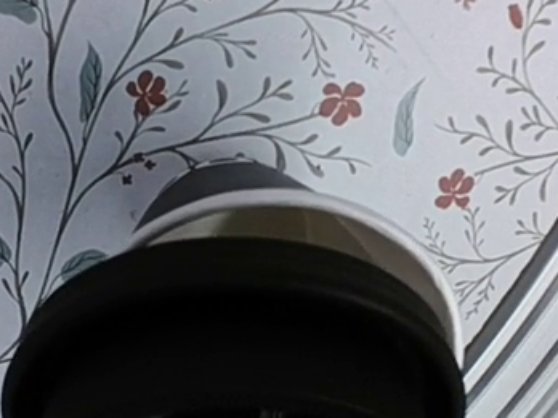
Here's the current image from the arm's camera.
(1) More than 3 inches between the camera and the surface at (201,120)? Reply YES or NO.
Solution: YES
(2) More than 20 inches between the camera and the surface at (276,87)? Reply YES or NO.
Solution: NO
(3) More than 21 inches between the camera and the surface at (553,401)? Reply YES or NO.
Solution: NO
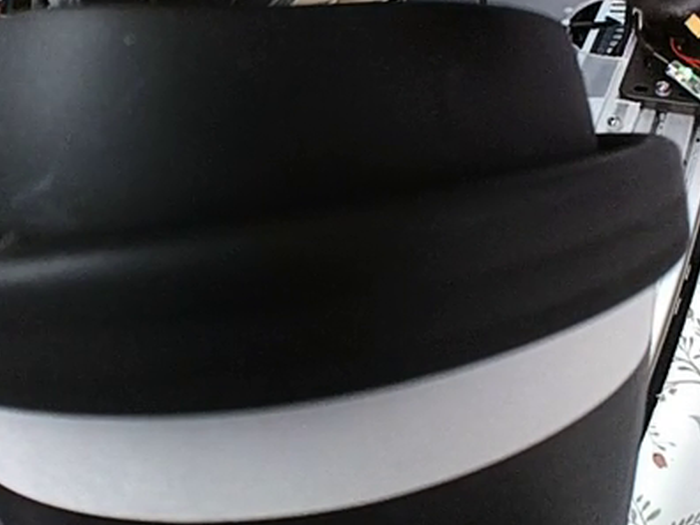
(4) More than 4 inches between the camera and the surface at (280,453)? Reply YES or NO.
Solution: NO
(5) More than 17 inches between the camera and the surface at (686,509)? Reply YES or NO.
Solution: NO
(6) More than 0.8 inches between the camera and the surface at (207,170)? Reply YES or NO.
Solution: YES
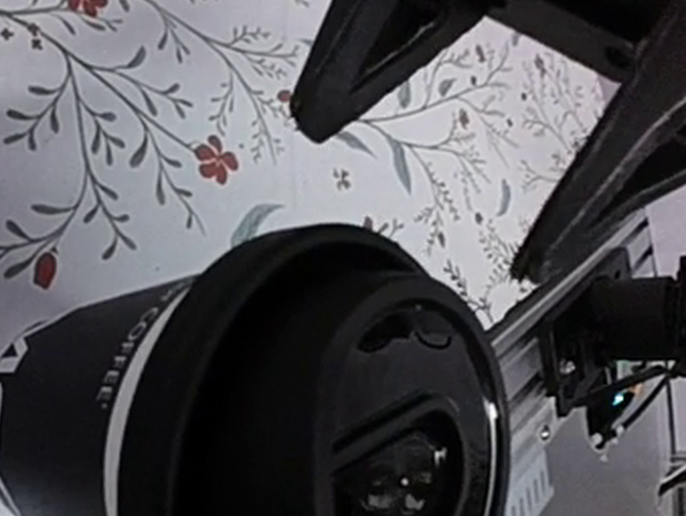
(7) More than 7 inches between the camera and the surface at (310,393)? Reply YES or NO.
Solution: NO
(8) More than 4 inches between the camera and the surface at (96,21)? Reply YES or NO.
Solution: YES
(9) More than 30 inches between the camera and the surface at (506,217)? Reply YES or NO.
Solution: NO
